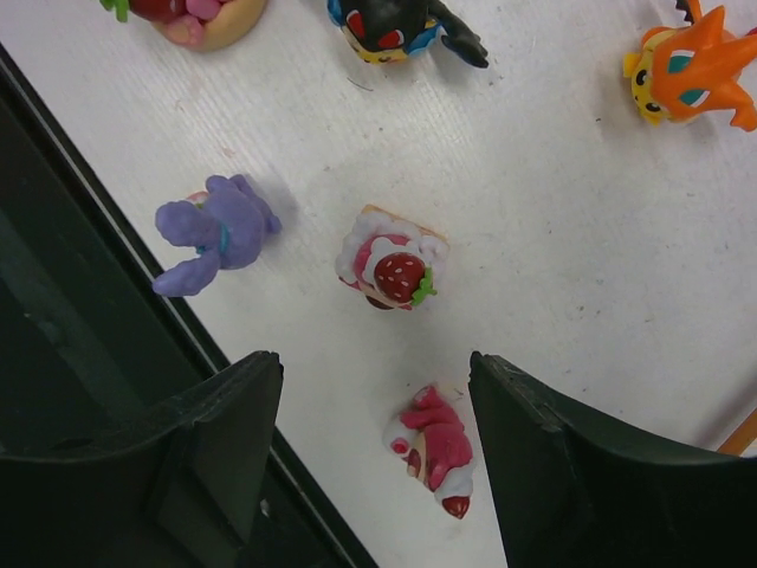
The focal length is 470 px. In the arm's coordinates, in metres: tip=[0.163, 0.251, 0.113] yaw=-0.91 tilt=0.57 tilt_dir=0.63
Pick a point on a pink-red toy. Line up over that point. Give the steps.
Pink-red toy: pixel (437, 447)
Spot straight below the gripper: (366, 288)
Gap right in the picture ≈ 0.035 m
Gap up in the picture ≈ -0.085 m
Picture right, in the arm's axes = (cos(yaw), sin(yaw)) = (cos(-0.91), sin(-0.91)) = (0.614, -0.790)
Picture up, in the arm's axes = (-sin(yaw), cos(yaw)) = (0.790, 0.614)
Move = gap right × picture right + gap up × picture up = 0.035 × (0.614, -0.790) + (-0.085) × (0.790, 0.614) = (-0.046, -0.080) m
Target = tip + move = (0.163, 0.251) + (-0.046, -0.080) = (0.117, 0.171) m
Length of the move = √((-0.046)² + (-0.080)²) = 0.092 m
Lined up before the move (within 0.02 m)? 0.092 ≥ 0.02, so no
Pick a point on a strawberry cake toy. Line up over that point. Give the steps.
Strawberry cake toy: pixel (393, 262)
Spot straight below the gripper: (366, 288)
Gap right in the picture ≈ 0.010 m
Gap up in the picture ≈ 0.015 m
Picture right, in the arm's axes = (cos(yaw), sin(yaw)) = (cos(-0.91), sin(-0.91)) = (0.614, -0.790)
Picture up, in the arm's axes = (-sin(yaw), cos(yaw)) = (0.790, 0.614)
Move = gap right × picture right + gap up × picture up = 0.010 × (0.614, -0.790) + 0.015 × (0.790, 0.614) = (0.018, 0.001) m
Target = tip + move = (0.163, 0.251) + (0.018, 0.001) = (0.181, 0.252) m
Length of the move = √(0.018² + 0.001²) = 0.018 m
Lined up before the move (within 0.02 m)? 0.018 < 0.02, so yes
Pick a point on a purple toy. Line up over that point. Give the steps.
Purple toy: pixel (215, 226)
Spot straight below the gripper: (366, 288)
Gap right in the picture ≈ -0.061 m
Gap up in the picture ≈ 0.029 m
Picture right, in the arm's axes = (cos(yaw), sin(yaw)) = (cos(-0.91), sin(-0.91)) = (0.614, -0.790)
Picture up, in the arm's axes = (-sin(yaw), cos(yaw)) = (0.790, 0.614)
Move = gap right × picture right + gap up × picture up = -0.061 × (0.614, -0.790) + 0.029 × (0.790, 0.614) = (-0.015, 0.066) m
Target = tip + move = (0.163, 0.251) + (-0.015, 0.066) = (0.148, 0.317) m
Length of the move = √((-0.015)² + 0.066²) = 0.068 m
Lined up before the move (within 0.02 m)? 0.068 ≥ 0.02, so no
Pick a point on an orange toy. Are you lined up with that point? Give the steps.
Orange toy: pixel (692, 65)
Spot straight below the gripper: (366, 288)
Gap right in the picture ≈ 0.126 m
Gap up in the picture ≈ 0.090 m
Picture right, in the arm's axes = (cos(yaw), sin(yaw)) = (cos(-0.91), sin(-0.91)) = (0.614, -0.790)
Picture up, in the arm's axes = (-sin(yaw), cos(yaw)) = (0.790, 0.614)
Move = gap right × picture right + gap up × picture up = 0.126 × (0.614, -0.790) + 0.090 × (0.790, 0.614) = (0.148, -0.044) m
Target = tip + move = (0.163, 0.251) + (0.148, -0.044) = (0.311, 0.207) m
Length of the move = √(0.148² + (-0.044)²) = 0.154 m
Lined up (within 0.02 m)? 0.154 ≥ 0.02, so no
